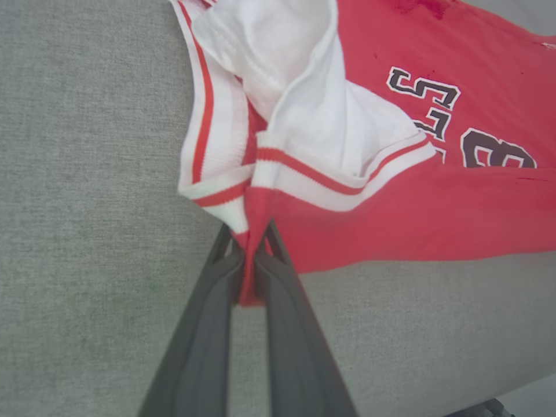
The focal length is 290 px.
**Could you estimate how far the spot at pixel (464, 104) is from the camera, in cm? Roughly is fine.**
24 cm

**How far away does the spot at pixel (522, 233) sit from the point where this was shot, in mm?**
241 mm

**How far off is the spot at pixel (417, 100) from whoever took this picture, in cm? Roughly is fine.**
22 cm

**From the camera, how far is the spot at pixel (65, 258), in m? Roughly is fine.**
0.13 m

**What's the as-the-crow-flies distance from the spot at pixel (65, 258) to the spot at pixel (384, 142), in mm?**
189 mm

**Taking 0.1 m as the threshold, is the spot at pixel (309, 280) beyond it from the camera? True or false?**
True

